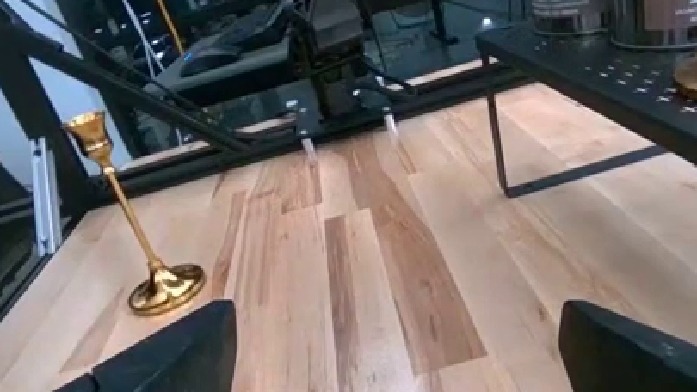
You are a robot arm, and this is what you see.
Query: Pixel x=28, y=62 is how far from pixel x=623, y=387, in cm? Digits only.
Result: 74.4
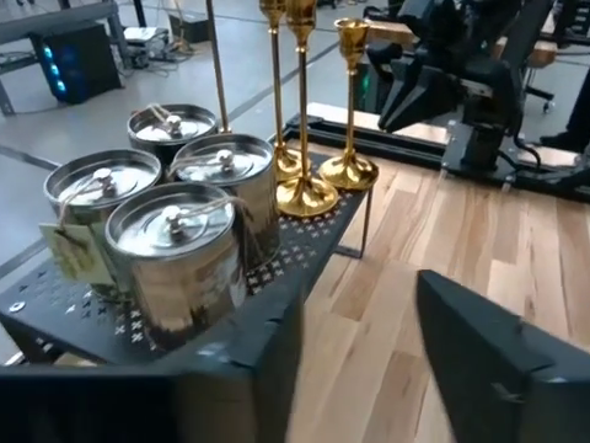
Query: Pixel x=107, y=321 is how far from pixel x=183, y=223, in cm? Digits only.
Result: 11.2
